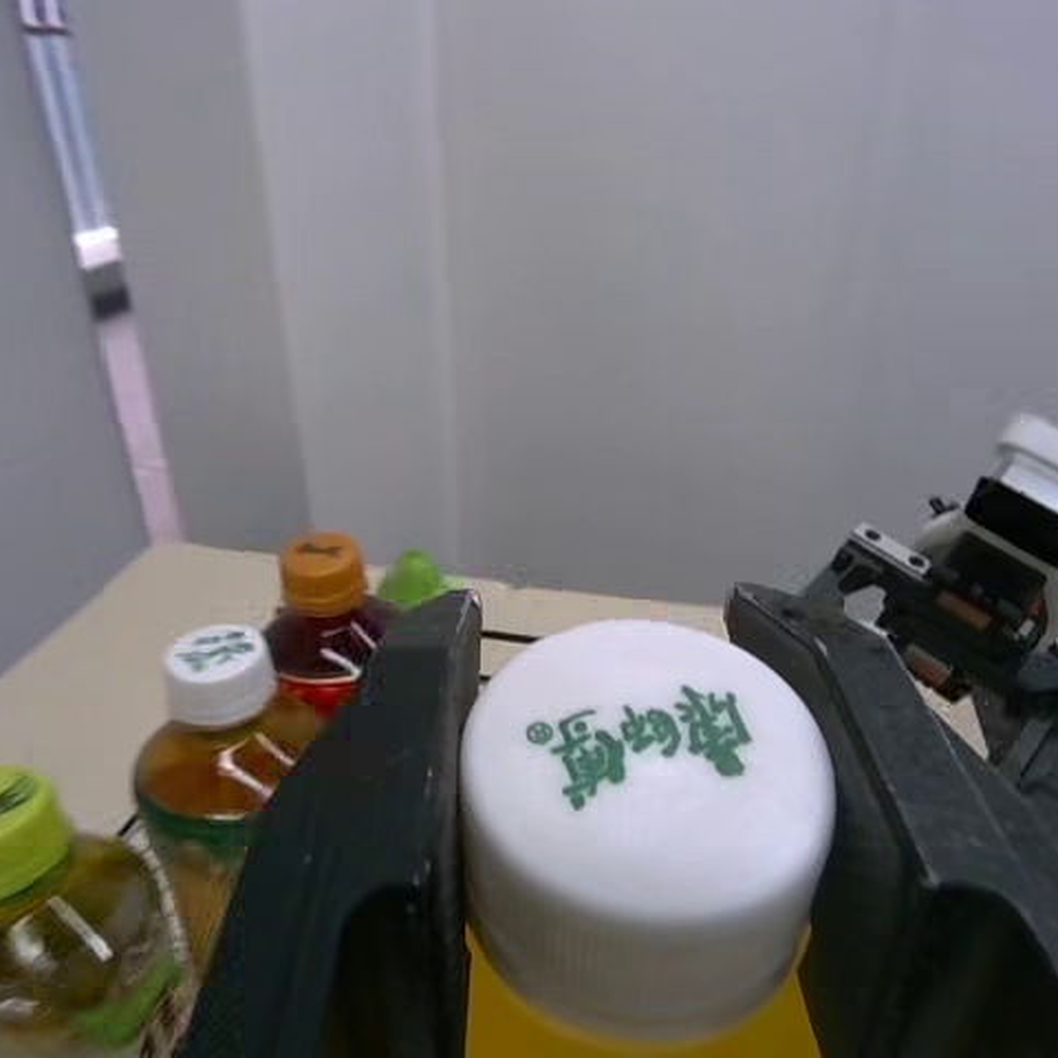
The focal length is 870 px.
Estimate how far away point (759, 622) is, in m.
0.089
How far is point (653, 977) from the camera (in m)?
0.064
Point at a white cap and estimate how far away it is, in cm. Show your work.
Location: (651, 787)
Endpoints: (463, 830), (829, 830)
Size in the image = 829 - 463 = 366 px
Physical size ~ 2.8 cm
Distance from the camera = focal length * physical size / size in the image = 870 * 2.8 / 366 = 6.7 cm
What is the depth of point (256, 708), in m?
0.259
